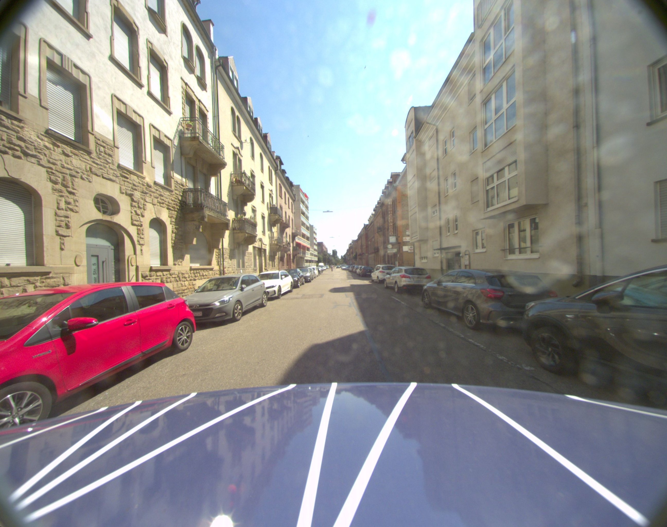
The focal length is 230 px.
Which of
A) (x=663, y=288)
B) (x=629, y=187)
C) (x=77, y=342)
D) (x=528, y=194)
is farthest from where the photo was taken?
(x=528, y=194)

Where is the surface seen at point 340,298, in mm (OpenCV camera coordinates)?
(272, 1666, 12111)

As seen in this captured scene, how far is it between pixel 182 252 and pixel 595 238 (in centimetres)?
1562

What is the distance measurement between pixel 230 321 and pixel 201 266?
807cm

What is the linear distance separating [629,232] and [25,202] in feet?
49.7

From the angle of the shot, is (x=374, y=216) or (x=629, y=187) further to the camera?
(x=374, y=216)

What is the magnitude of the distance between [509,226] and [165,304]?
1272 cm

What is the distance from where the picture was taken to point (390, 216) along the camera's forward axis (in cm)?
3112

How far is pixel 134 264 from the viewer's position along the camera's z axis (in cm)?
861

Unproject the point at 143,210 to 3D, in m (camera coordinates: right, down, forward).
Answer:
(-7.43, -2.16, 9.08)

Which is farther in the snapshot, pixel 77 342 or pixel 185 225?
pixel 185 225

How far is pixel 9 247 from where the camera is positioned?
5.43 m

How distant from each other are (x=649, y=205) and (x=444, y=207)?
11398mm

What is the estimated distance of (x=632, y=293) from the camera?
8.21 feet

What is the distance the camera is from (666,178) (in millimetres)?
5298

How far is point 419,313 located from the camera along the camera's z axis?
809 cm

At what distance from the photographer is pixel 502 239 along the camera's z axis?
10.7 metres

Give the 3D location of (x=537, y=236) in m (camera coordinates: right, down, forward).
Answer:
(7.77, -1.12, 8.97)

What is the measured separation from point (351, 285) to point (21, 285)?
645 inches

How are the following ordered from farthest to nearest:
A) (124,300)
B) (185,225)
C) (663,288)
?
(185,225) → (124,300) → (663,288)

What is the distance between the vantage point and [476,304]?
5.26 m

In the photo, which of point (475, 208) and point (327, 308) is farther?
point (475, 208)

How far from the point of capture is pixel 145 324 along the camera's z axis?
388 centimetres
